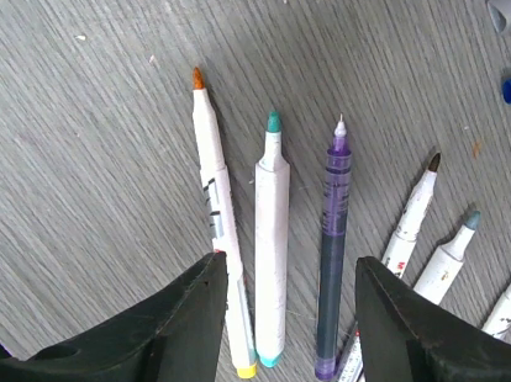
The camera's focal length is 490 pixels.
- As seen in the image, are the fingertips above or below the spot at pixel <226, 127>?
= below
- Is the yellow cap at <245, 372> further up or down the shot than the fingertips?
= down
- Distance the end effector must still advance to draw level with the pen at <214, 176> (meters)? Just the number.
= 0.040
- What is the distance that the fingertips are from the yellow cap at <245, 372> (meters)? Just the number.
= 0.089
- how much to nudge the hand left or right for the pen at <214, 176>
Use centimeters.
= left: 2.8
